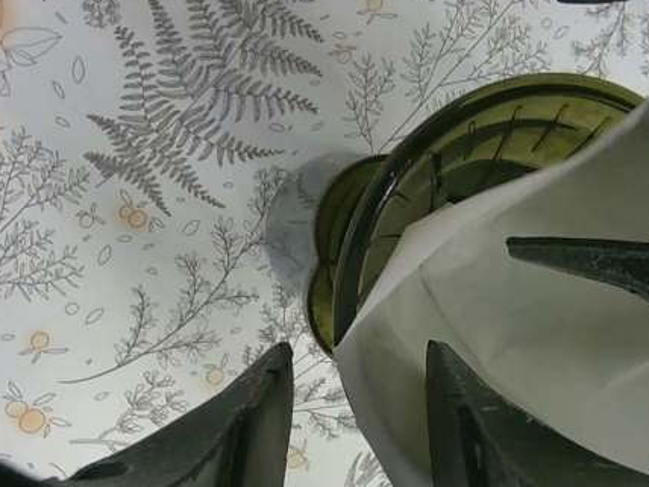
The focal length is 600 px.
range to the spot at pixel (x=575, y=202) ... 0.156 m.
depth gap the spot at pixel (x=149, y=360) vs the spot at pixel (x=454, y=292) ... 0.159 m.
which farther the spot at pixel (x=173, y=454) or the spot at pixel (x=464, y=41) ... The spot at pixel (x=464, y=41).
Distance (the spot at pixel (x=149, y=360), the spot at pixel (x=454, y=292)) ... 0.210 m.
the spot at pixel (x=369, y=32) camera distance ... 0.331 m.
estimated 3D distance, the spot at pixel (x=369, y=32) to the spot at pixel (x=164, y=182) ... 0.137 m.
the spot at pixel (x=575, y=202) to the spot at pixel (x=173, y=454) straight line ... 0.122 m.
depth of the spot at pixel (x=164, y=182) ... 0.314 m.
